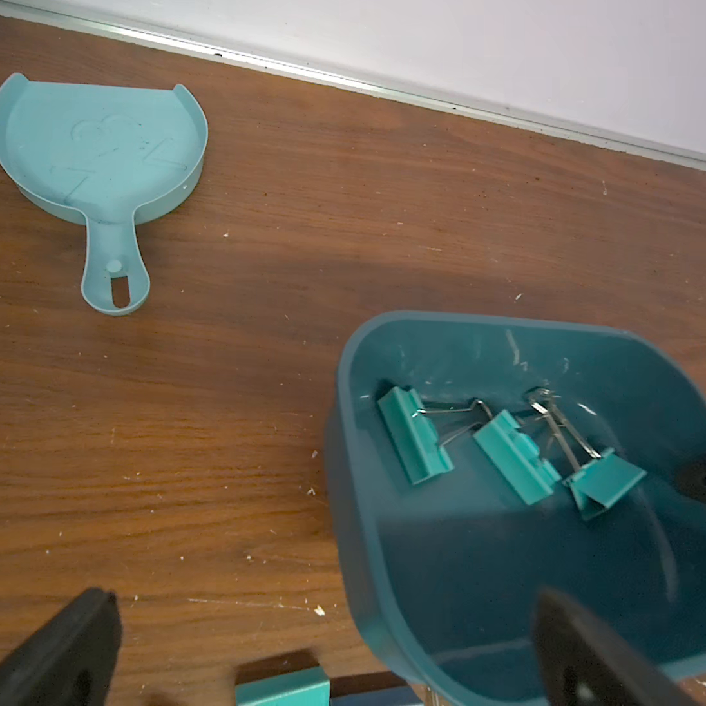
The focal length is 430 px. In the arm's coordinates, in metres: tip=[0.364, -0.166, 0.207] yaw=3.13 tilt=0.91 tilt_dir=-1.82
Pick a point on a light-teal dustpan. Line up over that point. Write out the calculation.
Light-teal dustpan: at (97, 151)
Going straight down, the gripper lands at: (227, 561)
Gap right in the picture ≈ -0.118 m
Gap up in the picture ≈ 0.261 m
Picture right, in the arm's axes = (cos(yaw), sin(yaw)) = (cos(3.13), sin(3.13)) = (-1.000, 0.012)
Picture up, in the arm's axes = (-sin(yaw), cos(yaw)) = (-0.012, -1.000)
Move = gap right × picture right + gap up × picture up = -0.118 × (-1.000, 0.012) + 0.261 × (-0.012, -1.000) = (0.115, -0.262) m
Goal = tip + move = (0.364, -0.166) + (0.115, -0.262) = (0.479, -0.428) m
Length of the move = √(0.115² + (-0.262)²) = 0.286 m
Already lined up (within 0.02 m)? 0.286 ≥ 0.02, so no
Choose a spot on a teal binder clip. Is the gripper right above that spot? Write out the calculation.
Teal binder clip: at (604, 478)
Going straight down, the gripper lands at: (227, 561)
Gap right in the picture ≈ 0.233 m
Gap up in the picture ≈ 0.045 m
Picture right, in the arm's axes = (cos(yaw), sin(yaw)) = (cos(3.13), sin(3.13)) = (-1.000, 0.012)
Picture up, in the arm's axes = (-sin(yaw), cos(yaw)) = (-0.012, -1.000)
Move = gap right × picture right + gap up × picture up = 0.233 × (-1.000, 0.012) + 0.045 × (-0.012, -1.000) = (-0.234, -0.042) m
Goal = tip + move = (0.364, -0.166) + (-0.234, -0.042) = (0.130, -0.208) m
Length of the move = √((-0.234)² + (-0.042)²) = 0.238 m
Lined up (within 0.02 m)? 0.238 ≥ 0.02, so no
